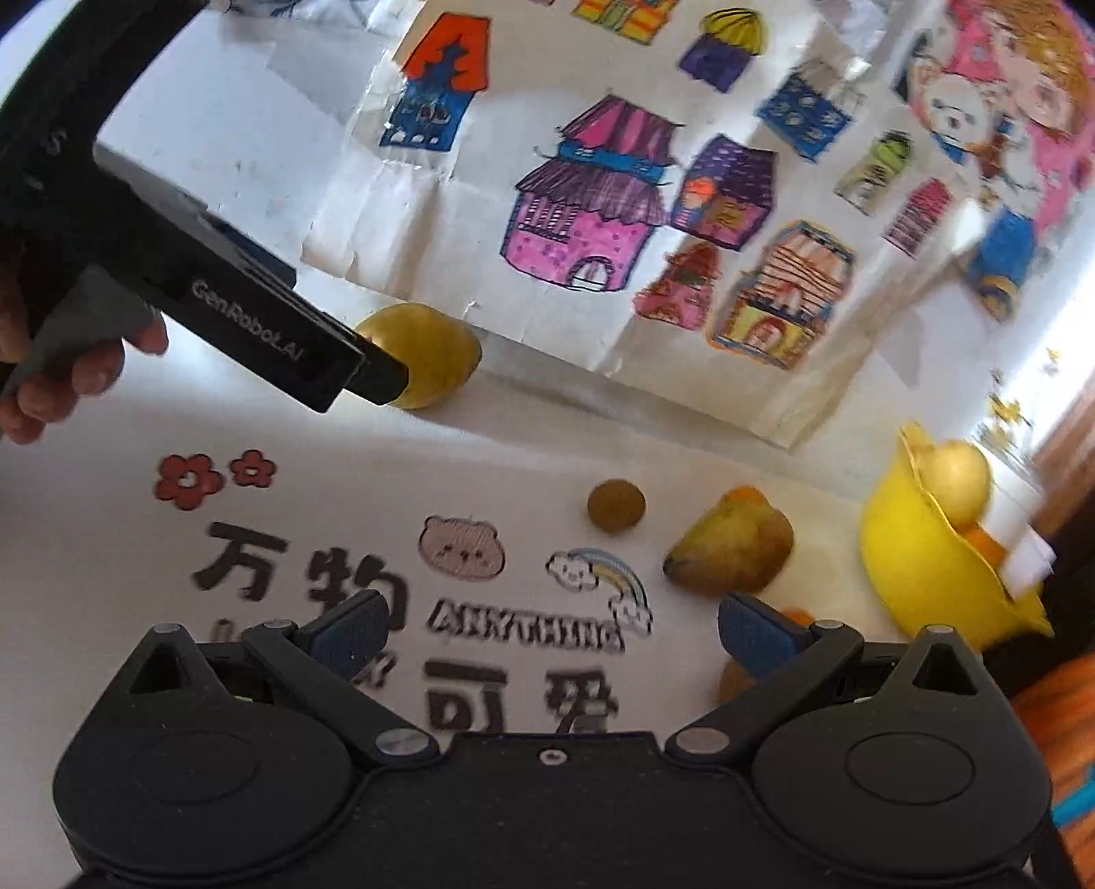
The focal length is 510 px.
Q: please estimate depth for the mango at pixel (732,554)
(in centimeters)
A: The camera sees the mango at pixel (732,554) at a depth of 23.7 centimetres.
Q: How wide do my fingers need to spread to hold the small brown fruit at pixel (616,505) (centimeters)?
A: The true width of the small brown fruit at pixel (616,505) is 2.9 centimetres.
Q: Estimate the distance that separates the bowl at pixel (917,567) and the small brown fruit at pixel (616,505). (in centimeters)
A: The segment joining the bowl at pixel (917,567) and the small brown fruit at pixel (616,505) has a length of 22.8 centimetres.
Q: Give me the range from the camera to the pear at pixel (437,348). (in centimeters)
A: The pear at pixel (437,348) appears at a camera distance of 23.9 centimetres.
